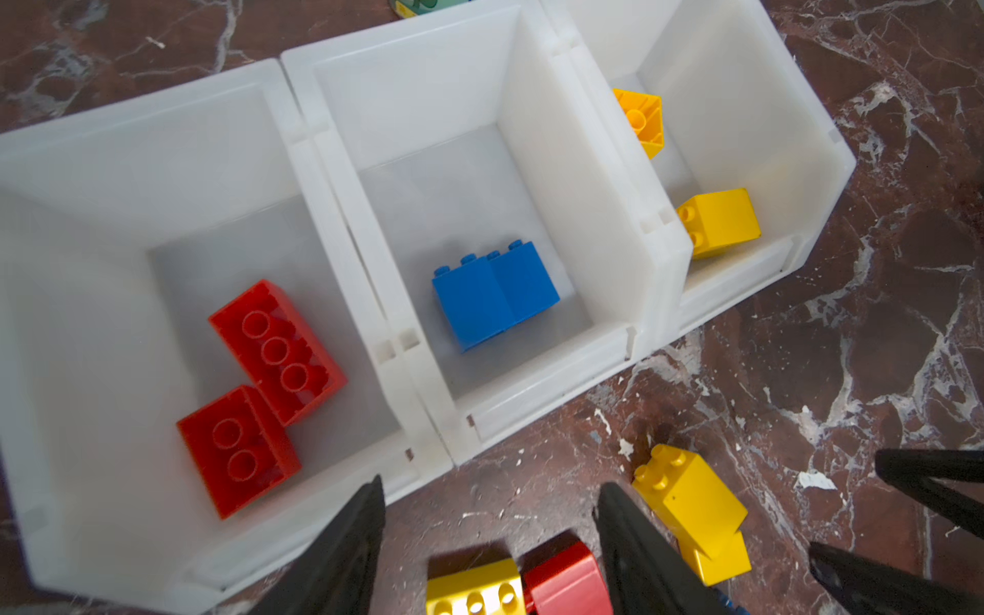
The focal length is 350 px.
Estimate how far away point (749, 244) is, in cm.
22.0
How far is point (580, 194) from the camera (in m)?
0.179
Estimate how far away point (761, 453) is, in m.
0.225
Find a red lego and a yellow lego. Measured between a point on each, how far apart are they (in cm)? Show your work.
Red lego: at (261, 327), depth ≈ 17.8 cm
Yellow lego: at (678, 483), depth ≈ 18.2 cm
Offset in the image plane ≈ 23.0 cm
Depth offset = 18.2 − 17.8 = 0.4 cm
Total distance = √(offset in the image plane² + depth offset²) = √(23.0² + 0.4²) = 23.0 cm
